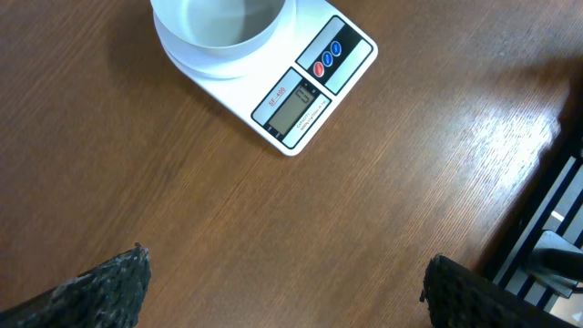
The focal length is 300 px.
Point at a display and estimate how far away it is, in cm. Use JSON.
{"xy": [301, 99], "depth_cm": 30.4}
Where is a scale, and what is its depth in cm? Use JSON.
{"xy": [282, 86], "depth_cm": 30.2}
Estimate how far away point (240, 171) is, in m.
0.314
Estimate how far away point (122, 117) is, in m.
0.321
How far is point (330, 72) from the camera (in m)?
0.308
